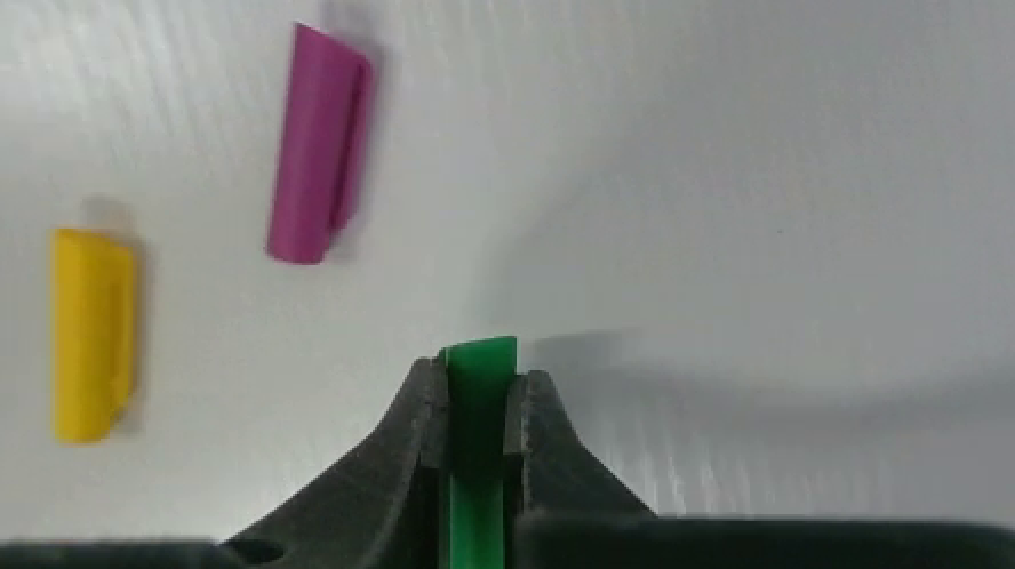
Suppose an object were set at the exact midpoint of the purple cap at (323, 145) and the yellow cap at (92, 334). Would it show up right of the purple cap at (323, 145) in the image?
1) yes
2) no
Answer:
2) no
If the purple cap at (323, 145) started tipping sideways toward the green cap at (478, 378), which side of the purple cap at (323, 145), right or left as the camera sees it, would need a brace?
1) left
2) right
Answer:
2) right
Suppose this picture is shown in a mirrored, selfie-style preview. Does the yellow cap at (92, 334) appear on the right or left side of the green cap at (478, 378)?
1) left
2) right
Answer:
2) right
